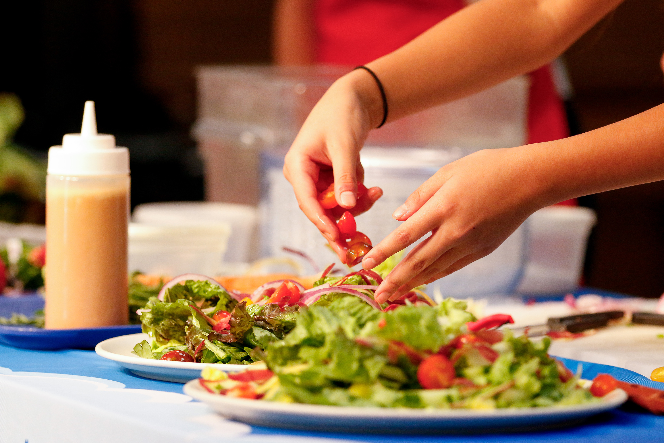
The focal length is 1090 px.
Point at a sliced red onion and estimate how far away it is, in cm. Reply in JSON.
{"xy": [342, 290], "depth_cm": 84.6}
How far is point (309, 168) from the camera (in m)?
0.93
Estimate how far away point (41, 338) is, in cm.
93.9
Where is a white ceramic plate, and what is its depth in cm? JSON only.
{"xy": [396, 416], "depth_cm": 67.3}
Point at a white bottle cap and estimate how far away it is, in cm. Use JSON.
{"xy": [88, 151], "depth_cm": 94.4}
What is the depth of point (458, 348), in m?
0.73
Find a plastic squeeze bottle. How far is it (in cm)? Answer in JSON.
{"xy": [86, 229], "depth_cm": 95.2}
